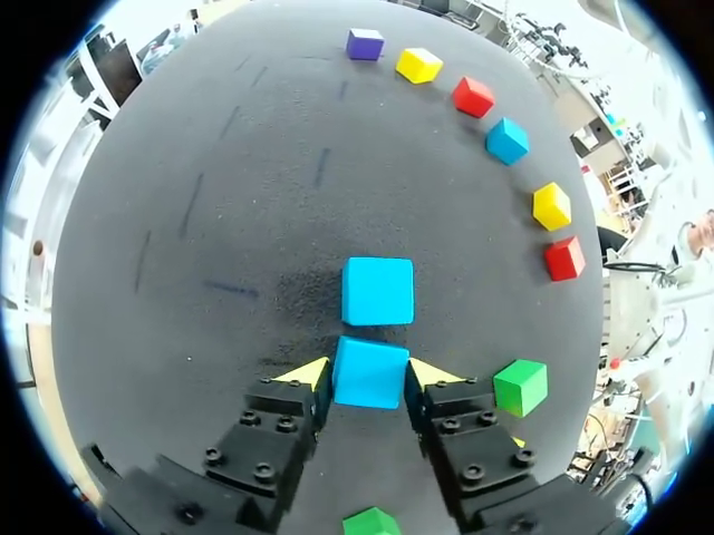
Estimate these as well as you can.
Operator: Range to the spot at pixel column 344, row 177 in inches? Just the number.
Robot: 5.6
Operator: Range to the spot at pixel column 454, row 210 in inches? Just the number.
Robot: 6.2
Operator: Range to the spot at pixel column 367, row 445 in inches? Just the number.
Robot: 4.6
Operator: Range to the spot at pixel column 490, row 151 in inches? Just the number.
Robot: 6.9
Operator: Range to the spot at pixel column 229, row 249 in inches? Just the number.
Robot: 4.7
